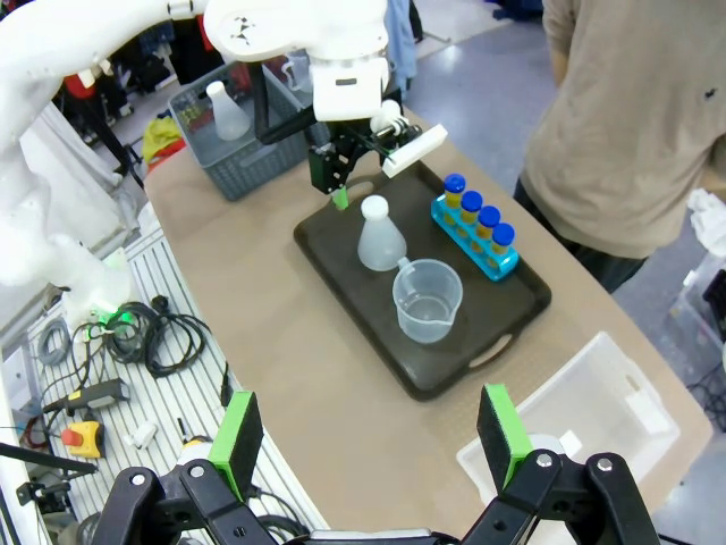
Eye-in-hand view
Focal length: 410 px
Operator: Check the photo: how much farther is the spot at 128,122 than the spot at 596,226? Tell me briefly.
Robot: Just about 1.77 metres.
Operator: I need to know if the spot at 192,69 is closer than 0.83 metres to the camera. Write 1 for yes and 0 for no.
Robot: 0
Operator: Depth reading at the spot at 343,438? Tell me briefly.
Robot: Roughly 0.60 metres.
